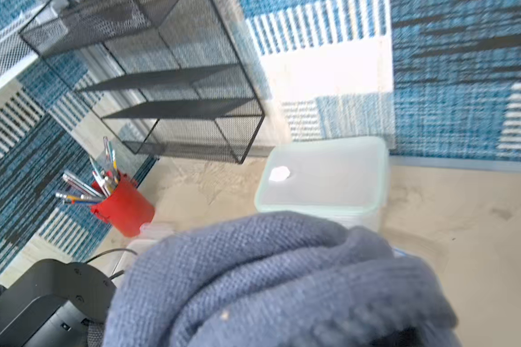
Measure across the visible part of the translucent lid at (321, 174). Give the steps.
Physical size ≈ 19.6 cm
Edge pixels: (263, 173), (387, 176)
Size in the image = sqrt((387 - 263)^2 + (176 - 173)^2) = 124 px
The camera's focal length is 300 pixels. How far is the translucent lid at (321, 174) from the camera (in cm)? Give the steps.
Depth = focal length * physical size / size in the image = 300 * 19.6 / 124 = 47.4 cm
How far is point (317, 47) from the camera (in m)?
0.487
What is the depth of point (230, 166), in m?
0.720
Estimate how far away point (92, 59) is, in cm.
73.4
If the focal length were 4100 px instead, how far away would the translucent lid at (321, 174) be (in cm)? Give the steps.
Depth = focal length * physical size / size in the image = 4100 * 19.6 / 124 = 648.1 cm
